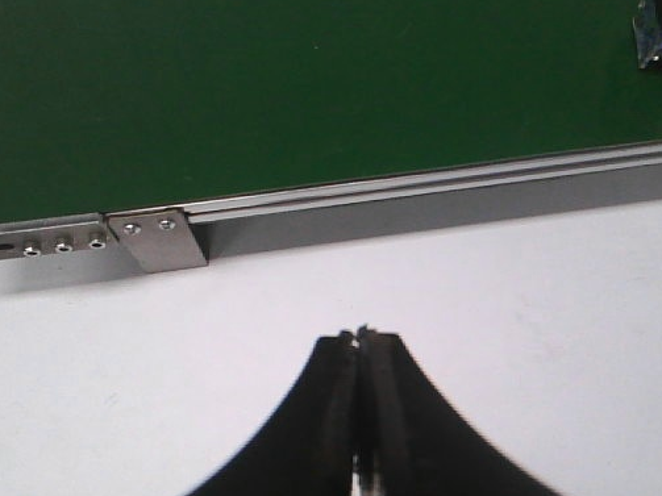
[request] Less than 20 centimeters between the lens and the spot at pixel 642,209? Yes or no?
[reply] No
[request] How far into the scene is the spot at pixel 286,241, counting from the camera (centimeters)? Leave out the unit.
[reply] 36.6
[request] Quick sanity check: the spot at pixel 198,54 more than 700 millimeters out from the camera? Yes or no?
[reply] No
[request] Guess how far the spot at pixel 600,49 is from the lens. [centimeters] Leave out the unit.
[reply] 32.7
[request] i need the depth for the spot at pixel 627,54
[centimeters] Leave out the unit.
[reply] 32.5
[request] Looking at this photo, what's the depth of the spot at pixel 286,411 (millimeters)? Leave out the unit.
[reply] 94
